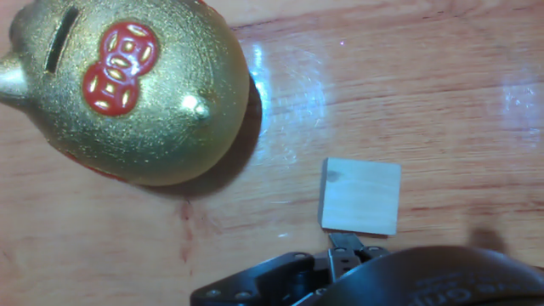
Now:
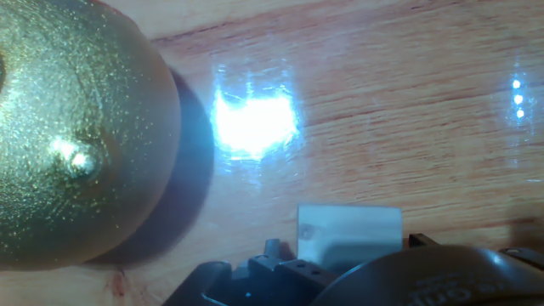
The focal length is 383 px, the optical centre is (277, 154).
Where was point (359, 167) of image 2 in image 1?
[371, 137]
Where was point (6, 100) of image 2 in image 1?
[160, 67]
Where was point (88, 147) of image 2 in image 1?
[206, 101]
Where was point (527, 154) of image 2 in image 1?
[501, 136]
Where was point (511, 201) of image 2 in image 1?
[485, 171]
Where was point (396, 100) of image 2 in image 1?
[404, 88]
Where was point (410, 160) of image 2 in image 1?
[411, 134]
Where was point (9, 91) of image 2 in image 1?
[162, 61]
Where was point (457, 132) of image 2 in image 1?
[449, 116]
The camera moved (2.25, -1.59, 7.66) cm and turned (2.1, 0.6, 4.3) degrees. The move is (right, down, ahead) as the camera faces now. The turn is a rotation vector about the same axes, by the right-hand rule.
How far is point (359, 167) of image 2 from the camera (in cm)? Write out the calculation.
Match in image 1: (371, 137)
Lens distortion: small
Corrected for the turn = (371, 137) rotated by (-2.1, -0.6, -4.3) degrees = (366, 144)
Disparity in y = 144 - 167 = -23 px
Pixels from centre = 144 - 154 = -10 px
Depth = (focal length * move down - pixels from centre * move ahead) / disparity = (383 * (-1.59) - (-10) * 7.66) / (-23) = (-608.97 - (-76.6)) / (-23) = -532.37 / (-23) = 23.1 cm
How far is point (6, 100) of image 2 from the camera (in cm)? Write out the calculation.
Match in image 1: (160, 67)
Lens distortion: small
Corrected for the turn = (160, 67) rotated by (-2.1, -0.6, -4.3) degrees = (151, 90)
Disparity in x = 151 - 6 = 145 px
Pixels from centre = 151 - 277 = -126 px
Depth = (focal length * move right - pixels from centre * move ahead) / disparity = (383 * 2.25 - (-126) * 7.66) / 145 = (861.75 - (-965.16)) / 145 = 1826.91 / 145 = 12.6 cm
